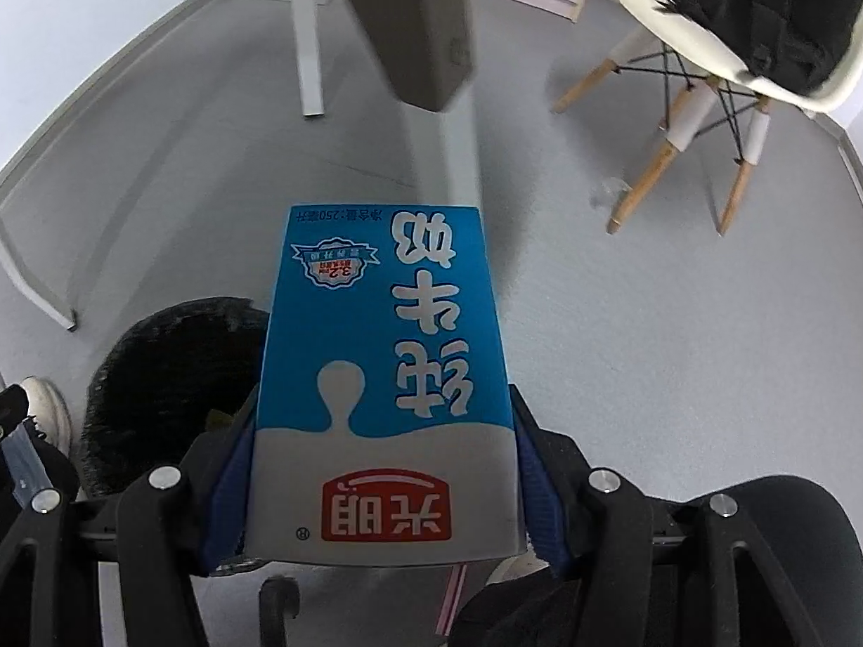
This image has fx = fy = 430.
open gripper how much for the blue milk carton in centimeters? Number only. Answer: 6.1
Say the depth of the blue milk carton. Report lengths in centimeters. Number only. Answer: 9.5
